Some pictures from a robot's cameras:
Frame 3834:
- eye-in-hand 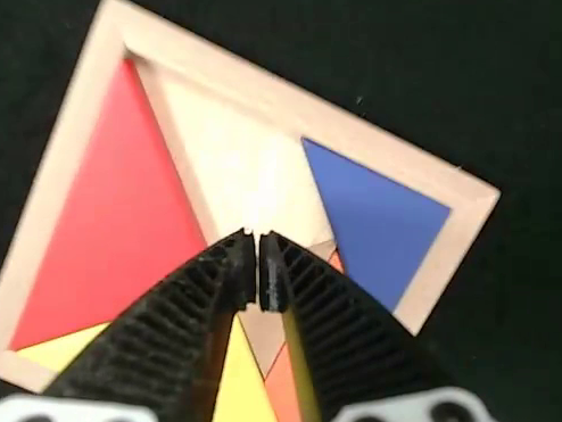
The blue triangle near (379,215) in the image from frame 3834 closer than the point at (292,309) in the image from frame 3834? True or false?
False
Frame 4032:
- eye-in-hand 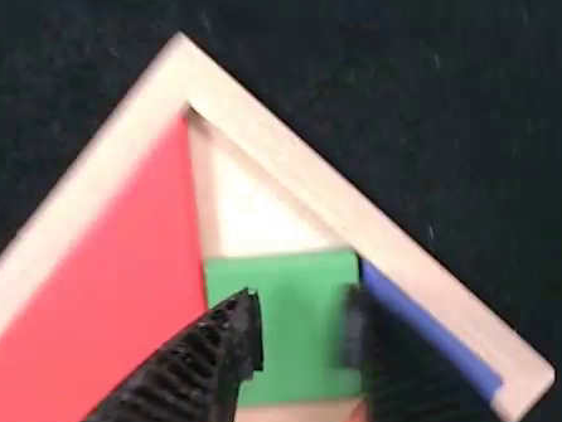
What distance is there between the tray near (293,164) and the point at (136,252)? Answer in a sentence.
They're about 1.7 inches apart.
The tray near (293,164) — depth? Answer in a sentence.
Its depth is about 5.5 inches.
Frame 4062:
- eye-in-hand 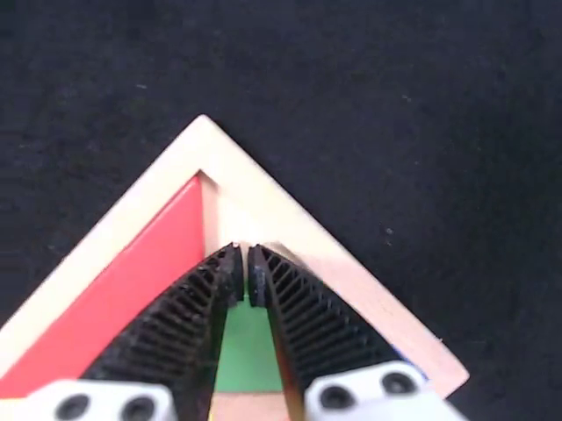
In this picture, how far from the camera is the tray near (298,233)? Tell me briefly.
Roughly 4.9 inches.
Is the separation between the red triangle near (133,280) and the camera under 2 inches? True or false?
False
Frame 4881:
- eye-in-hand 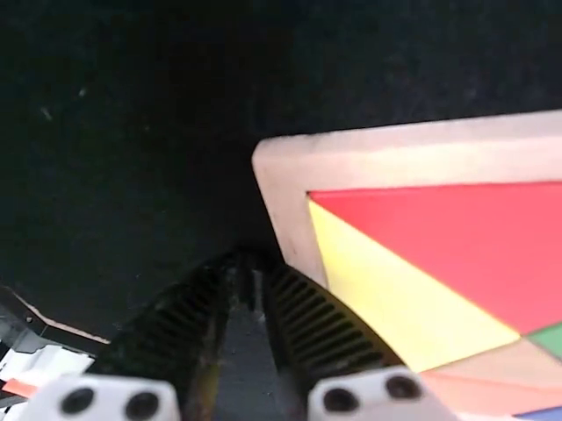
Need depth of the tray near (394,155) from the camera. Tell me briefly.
Around 3.4 inches.
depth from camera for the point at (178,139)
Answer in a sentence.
Its depth is about 4.0 inches.
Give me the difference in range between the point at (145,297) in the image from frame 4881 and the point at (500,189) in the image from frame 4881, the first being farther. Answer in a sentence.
That's about 3.0 inches.
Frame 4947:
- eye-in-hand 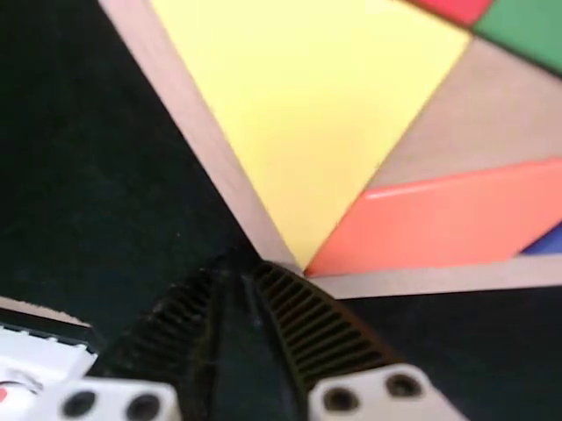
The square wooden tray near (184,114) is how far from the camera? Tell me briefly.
Close to 3.7 inches.
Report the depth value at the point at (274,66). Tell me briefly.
Somewhere near 3.2 inches.
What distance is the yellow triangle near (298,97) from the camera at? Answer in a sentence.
That's 3.3 inches.
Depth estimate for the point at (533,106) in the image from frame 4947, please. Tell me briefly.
Looks like 3.0 inches.
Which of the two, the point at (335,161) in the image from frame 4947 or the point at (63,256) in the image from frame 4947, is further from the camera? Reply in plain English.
The point at (63,256) in the image from frame 4947, by depth.
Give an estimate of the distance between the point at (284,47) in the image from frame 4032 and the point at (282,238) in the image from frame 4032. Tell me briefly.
Roughly 1.8 inches.
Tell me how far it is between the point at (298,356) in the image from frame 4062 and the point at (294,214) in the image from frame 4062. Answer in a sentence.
I get 1.8 inches.
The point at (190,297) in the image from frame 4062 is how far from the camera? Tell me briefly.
4.1 inches or so.
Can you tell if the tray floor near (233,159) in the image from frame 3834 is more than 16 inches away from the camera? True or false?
False
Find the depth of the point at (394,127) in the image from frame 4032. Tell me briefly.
5.6 inches from the camera.
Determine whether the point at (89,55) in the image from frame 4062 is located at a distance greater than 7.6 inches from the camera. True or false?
False
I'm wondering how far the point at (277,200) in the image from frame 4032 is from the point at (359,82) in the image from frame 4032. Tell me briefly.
Roughly 1.4 inches.
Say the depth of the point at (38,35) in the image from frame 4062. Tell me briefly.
Depth: 4.1 inches.
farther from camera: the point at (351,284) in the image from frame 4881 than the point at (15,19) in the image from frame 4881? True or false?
True
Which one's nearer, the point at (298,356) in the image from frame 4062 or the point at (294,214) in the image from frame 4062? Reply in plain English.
Should be the point at (298,356) in the image from frame 4062.
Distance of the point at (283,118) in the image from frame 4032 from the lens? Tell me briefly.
Roughly 5.5 inches from the viewpoint.
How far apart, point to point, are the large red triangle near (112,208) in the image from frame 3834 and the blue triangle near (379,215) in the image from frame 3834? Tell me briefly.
Somewhere around 3.2 inches.
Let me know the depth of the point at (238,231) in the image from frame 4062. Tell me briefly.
Close to 4.9 inches.
